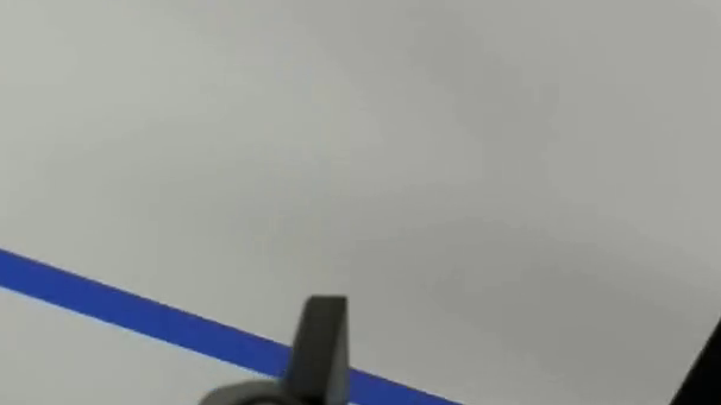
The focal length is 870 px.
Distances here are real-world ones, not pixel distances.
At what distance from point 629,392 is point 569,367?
1.66 inches

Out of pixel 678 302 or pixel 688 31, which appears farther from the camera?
pixel 678 302

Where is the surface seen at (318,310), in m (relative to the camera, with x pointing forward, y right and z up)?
(0.146, -0.007, -0.018)

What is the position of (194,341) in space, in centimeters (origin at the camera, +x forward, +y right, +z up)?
(51.8, -9.7, -8.2)

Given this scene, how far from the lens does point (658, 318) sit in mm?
500

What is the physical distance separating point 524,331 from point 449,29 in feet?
0.600

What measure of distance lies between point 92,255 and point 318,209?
0.433 ft

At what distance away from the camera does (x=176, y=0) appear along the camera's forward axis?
1.478 feet

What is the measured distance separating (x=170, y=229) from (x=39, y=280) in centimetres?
8.4

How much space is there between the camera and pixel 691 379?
1.383 metres

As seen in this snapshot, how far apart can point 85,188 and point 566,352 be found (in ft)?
0.954

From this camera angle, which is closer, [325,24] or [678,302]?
[325,24]

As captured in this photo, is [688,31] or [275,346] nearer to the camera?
[688,31]

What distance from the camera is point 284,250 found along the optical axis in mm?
496

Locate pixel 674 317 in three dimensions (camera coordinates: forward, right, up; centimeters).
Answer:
(50.0, 18.4, -6.8)

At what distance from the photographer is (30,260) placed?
0.507 m

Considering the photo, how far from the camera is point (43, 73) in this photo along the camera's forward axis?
468mm

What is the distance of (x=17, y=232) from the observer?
19.72 inches

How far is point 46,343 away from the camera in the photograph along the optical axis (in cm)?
52.5

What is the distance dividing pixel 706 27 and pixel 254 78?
0.769 feet

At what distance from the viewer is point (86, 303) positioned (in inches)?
20.21
